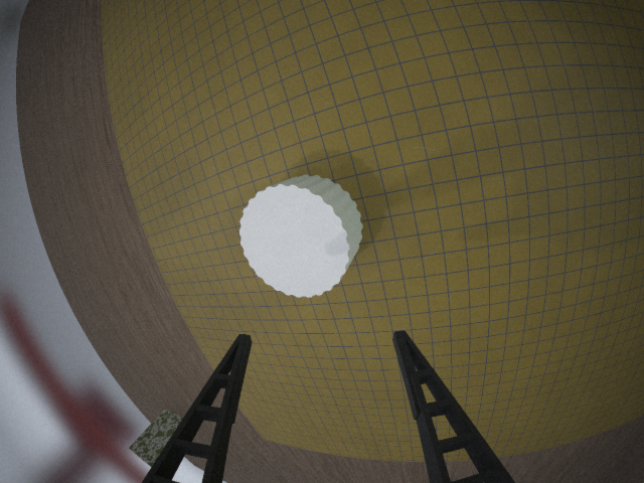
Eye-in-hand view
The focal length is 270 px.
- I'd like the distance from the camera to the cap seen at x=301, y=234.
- Maybe 121 millimetres.
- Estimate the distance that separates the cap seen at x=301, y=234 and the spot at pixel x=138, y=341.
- Somewhere around 2464 millimetres.
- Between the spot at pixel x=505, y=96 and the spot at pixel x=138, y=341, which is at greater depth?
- The spot at pixel x=138, y=341 is further.
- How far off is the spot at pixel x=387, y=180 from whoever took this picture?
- Its depth is about 127 millimetres.
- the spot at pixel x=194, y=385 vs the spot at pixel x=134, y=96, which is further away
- The farther one is the spot at pixel x=194, y=385.
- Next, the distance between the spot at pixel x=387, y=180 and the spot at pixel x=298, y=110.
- My estimate is 58 millimetres.
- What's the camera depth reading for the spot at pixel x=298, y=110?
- It's about 128 millimetres away.
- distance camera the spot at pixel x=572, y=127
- The spot at pixel x=572, y=127 sits about 83 millimetres away.
